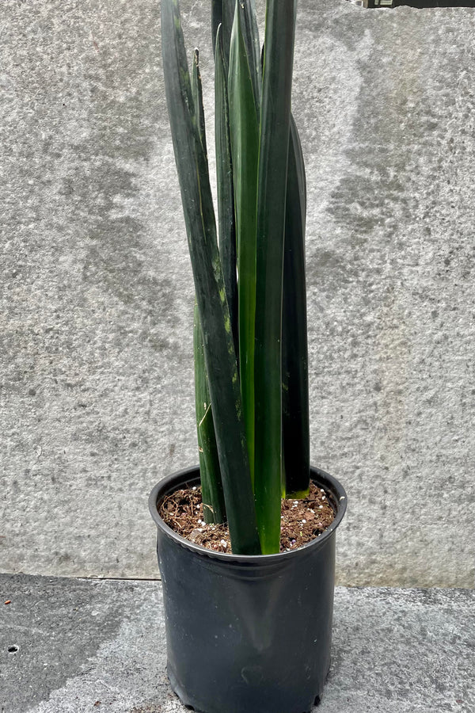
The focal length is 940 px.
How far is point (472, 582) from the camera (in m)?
1.02
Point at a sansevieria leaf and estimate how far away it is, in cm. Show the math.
Pixel: (201, 375)
Opposite edges: (195, 52), (210, 521)
Size in the image = sqrt((210 - 195)^2 + (521 - 52)^2) = 469 px
Actual size ≈ 40.1 cm
Distance from the camera = focal length * actual size / size in the image = 940 * 40.1 / 469 = 80.4 cm
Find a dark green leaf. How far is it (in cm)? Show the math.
Pixel: (294, 329)
Opposite edges: (291, 117), (294, 494)
Size in the image = sqrt((294 - 291)^2 + (494 - 117)^2) = 377 px
Actual size ≈ 32.0 cm
Distance from the camera = focal length * actual size / size in the image = 940 * 32.0 / 377 = 79.8 cm
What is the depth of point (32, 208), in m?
0.94
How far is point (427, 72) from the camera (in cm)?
91.0
